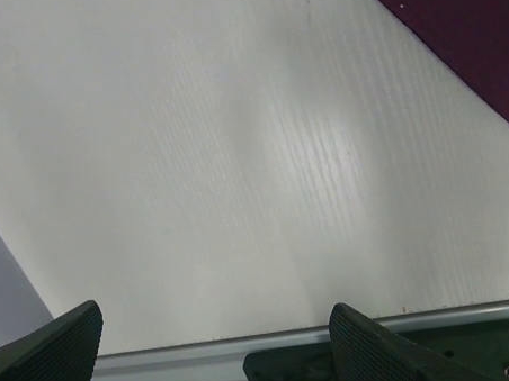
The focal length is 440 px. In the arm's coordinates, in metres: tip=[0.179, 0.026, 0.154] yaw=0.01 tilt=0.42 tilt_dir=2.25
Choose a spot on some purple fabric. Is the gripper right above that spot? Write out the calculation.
Purple fabric: pixel (499, 27)
Where the gripper would land: (280, 163)
Gap right in the image: about 0.099 m
Gap up in the image: about 0.079 m
Image right, in the arm's axes = (cos(yaw), sin(yaw)) = (cos(0.01), sin(0.01)) = (1.000, 0.010)
Image up, in the arm's axes = (-sin(yaw), cos(yaw)) = (-0.010, 1.000)
Move = gap right * image right + gap up * image up = 0.099 * (1.000, 0.010) + 0.079 * (-0.010, 1.000) = (0.098, 0.080) m
Goal = tip + move = (0.179, 0.026) + (0.098, 0.080) = (0.277, 0.106) m
Distance to move = sqrt(0.098^2 + 0.080^2) = 0.127 m
Lined up (within 0.02 m)? 0.127 >= 0.02, so no
